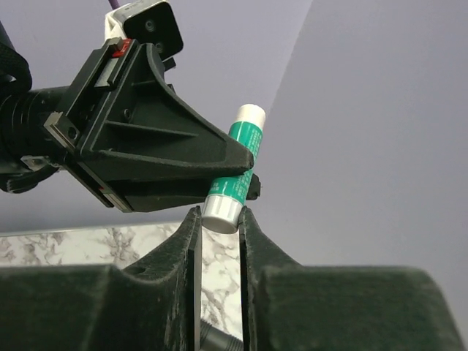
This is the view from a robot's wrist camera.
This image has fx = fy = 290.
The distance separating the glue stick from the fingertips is 15 millimetres.
